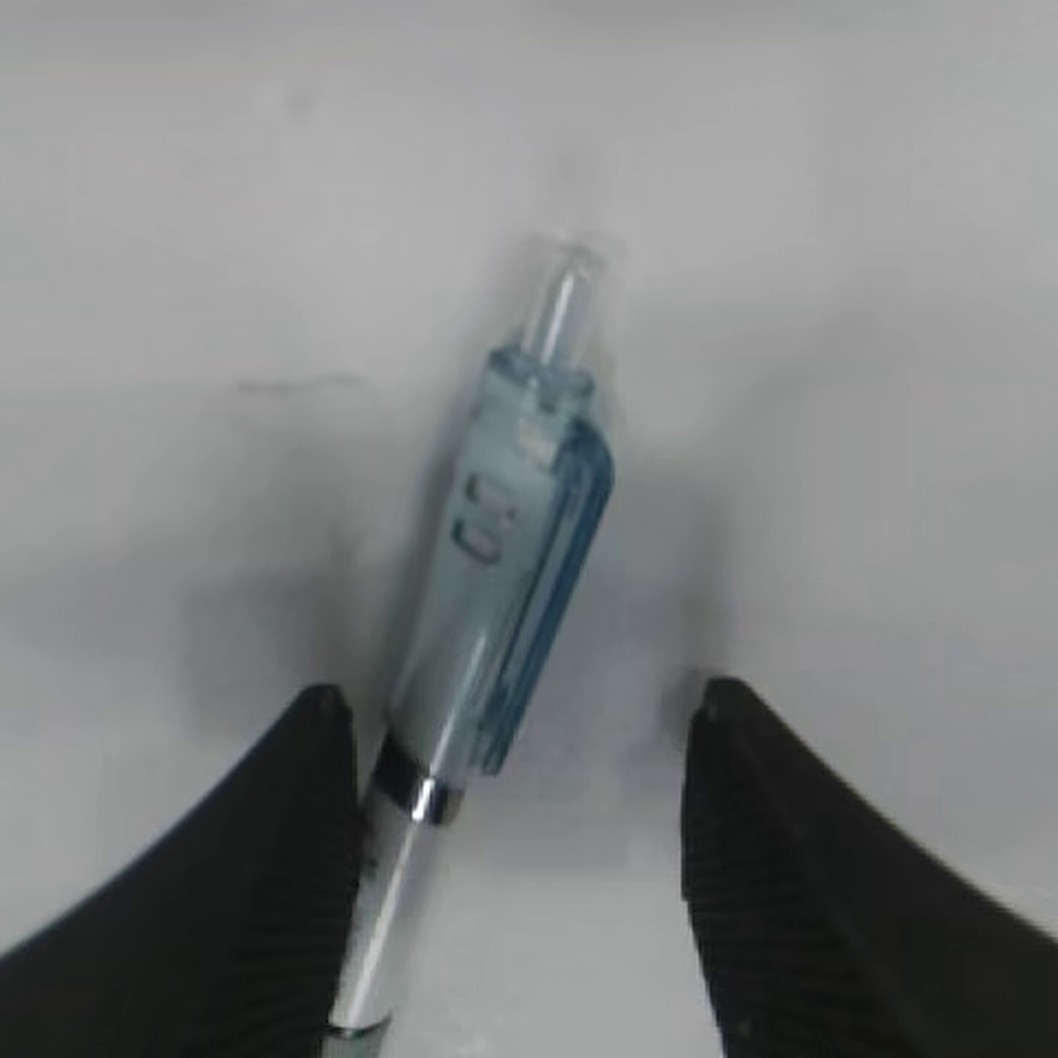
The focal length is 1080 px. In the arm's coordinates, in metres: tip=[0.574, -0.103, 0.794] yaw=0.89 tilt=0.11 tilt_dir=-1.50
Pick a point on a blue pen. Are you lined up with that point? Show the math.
Blue pen: at (501, 598)
Going straight down, the gripper lands at: (514, 714)
Gap right in the picture: about -0.001 m
Gap up in the picture: about 0.019 m
Picture right, in the arm's axes = (cos(yaw), sin(yaw)) = (cos(0.89), sin(0.89)) = (0.629, 0.777)
Picture up, in the arm's axes = (-sin(yaw), cos(yaw)) = (-0.777, 0.629)
Move = gap right * picture right + gap up * picture up = -0.001 * (0.629, 0.777) + 0.019 * (-0.777, 0.629) = (-0.015, 0.011) m
New position = tip + move = (0.574, -0.103) + (-0.015, 0.011) = (0.559, -0.092) m
Length of the move = sqrt((-0.015)^2 + 0.011^2) = 0.019 m
Lined up (within 0.02 m)? 0.019 < 0.02, so yes
